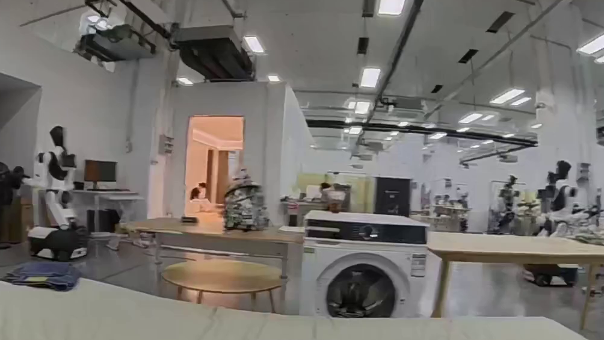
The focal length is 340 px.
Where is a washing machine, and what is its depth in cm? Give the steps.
Position in the image: (361, 266)
Opposite edges: (302, 262), (425, 269)
Apparent size = √((425 − 302)² + (269 − 262)²) = 123 px
Actual size ≈ 59.0 cm
Depth = focal length × actual size / apparent size = 340 × 59.0 / 123 = 163.1 cm
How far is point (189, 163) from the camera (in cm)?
703.8
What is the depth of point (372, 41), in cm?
836.5
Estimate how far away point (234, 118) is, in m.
6.82
